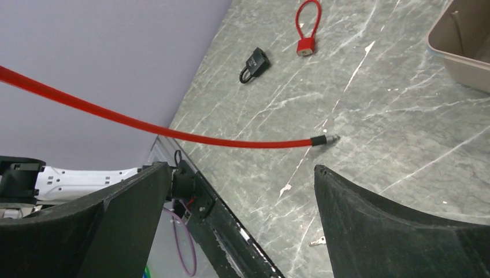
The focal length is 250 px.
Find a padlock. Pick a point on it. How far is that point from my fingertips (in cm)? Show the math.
Where the fingertips would meet: pixel (239, 169), depth ≈ 14.9 cm
Padlock: pixel (258, 63), depth ≈ 58.7 cm
Ahead = object depth - fingertip depth = 58.7 - 14.9 = 43.8 cm
Right of the fingertips ≈ 2.6 cm
Down from the fingertips ≈ -19.1 cm
Total distance = √(ahead² + right² + down²) = √(43.8² + 2.6² + (-19.1)²) = 47.9 cm
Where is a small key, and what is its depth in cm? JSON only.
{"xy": [312, 244], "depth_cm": 42.0}
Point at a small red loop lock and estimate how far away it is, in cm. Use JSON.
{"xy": [305, 49], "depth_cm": 50.7}
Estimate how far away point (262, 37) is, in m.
0.637
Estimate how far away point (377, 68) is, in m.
0.419
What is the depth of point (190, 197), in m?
0.646
